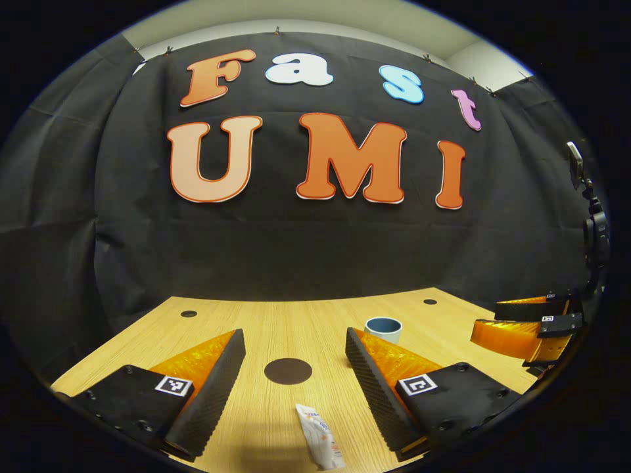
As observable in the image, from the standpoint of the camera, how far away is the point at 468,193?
0.58m

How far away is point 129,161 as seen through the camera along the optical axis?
40.5cm

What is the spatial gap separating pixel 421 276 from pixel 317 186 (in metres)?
0.50

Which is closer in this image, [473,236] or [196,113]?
[196,113]

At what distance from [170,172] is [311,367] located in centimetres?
64.5

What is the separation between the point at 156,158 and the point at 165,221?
22.2cm

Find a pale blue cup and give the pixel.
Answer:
[383,327]

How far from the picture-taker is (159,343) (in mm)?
291

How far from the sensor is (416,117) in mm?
548

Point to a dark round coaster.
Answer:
(288, 371)

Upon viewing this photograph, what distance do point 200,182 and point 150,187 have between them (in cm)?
17.5

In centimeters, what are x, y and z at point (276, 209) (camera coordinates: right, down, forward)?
(-10.2, -8.2, 54.0)

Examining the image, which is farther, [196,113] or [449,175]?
[449,175]

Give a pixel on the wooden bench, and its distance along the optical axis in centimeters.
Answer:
(294, 315), 50.7 centimeters

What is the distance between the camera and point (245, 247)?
0.55m

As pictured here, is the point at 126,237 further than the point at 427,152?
No

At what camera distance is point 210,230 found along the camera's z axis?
52.2 cm

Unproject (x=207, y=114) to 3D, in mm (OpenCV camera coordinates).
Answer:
(-297, -405, 449)

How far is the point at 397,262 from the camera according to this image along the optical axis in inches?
25.11

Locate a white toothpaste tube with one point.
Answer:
(319, 445)

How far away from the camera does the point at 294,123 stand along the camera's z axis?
498 mm
